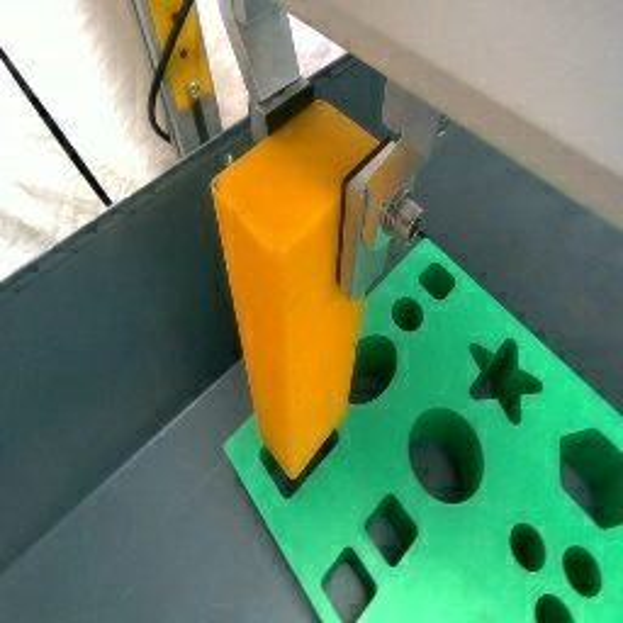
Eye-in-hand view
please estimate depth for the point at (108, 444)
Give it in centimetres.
31.2
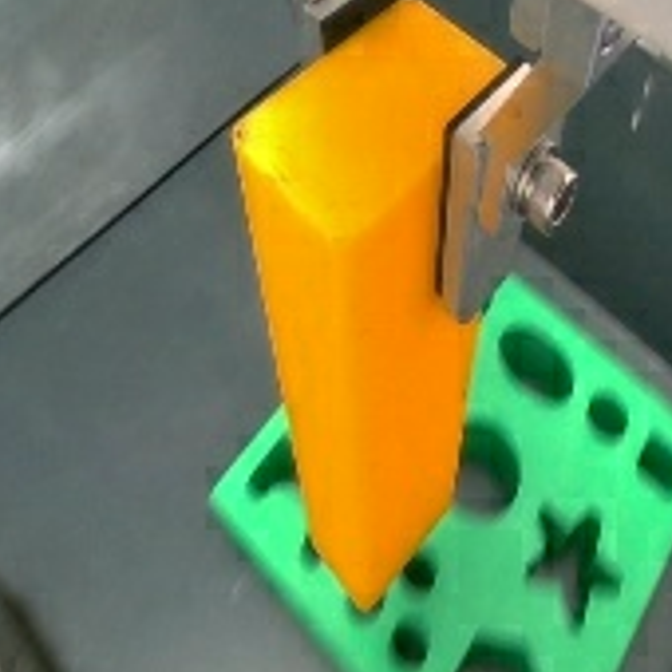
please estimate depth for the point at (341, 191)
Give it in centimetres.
12.2
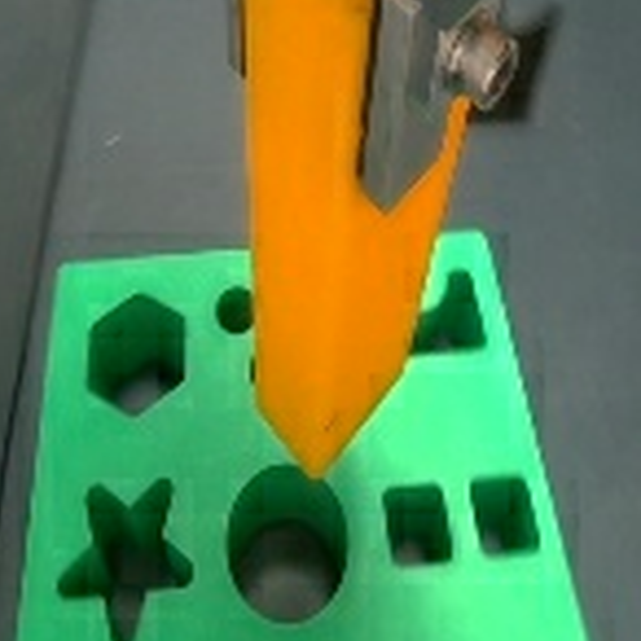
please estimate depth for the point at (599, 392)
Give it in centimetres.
40.1
